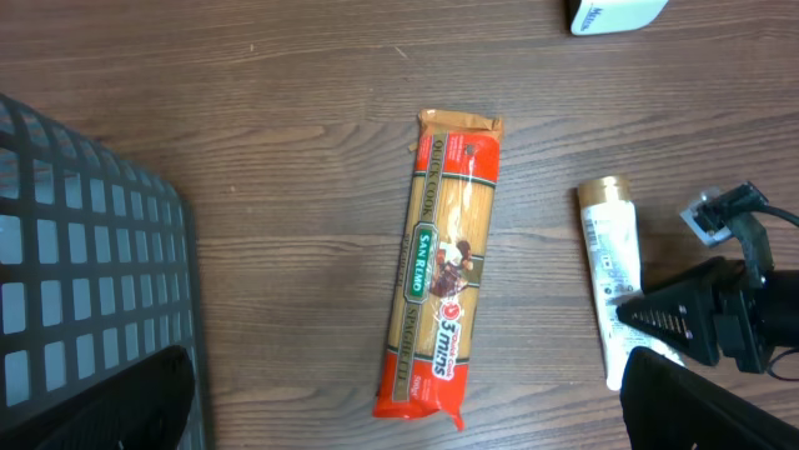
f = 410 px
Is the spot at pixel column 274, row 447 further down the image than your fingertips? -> Yes.
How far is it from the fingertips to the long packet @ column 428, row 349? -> 0.312 meters.
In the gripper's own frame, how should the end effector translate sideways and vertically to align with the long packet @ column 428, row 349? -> Right 0.028 meters and down 0.208 meters.
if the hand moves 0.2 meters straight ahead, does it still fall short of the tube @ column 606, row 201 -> Yes.
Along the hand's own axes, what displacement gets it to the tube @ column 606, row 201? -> Right 0.199 meters, down 0.078 meters and forward 0.290 meters.
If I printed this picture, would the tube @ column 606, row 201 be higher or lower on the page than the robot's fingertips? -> Higher.
